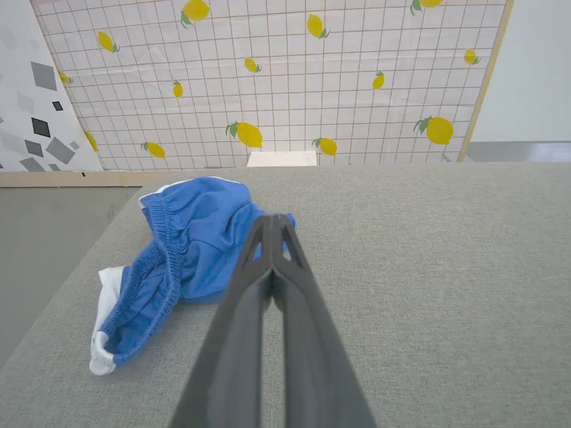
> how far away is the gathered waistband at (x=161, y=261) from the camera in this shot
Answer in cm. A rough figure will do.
about 24 centimeters
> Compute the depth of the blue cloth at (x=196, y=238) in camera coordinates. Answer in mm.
about 239 millimeters
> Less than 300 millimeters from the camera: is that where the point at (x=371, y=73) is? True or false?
false
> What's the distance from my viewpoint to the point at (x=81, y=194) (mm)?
about 1081 millimeters
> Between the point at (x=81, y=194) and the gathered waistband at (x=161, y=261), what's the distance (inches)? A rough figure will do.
about 43 inches
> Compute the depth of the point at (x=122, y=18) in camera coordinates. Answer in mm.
about 722 millimeters
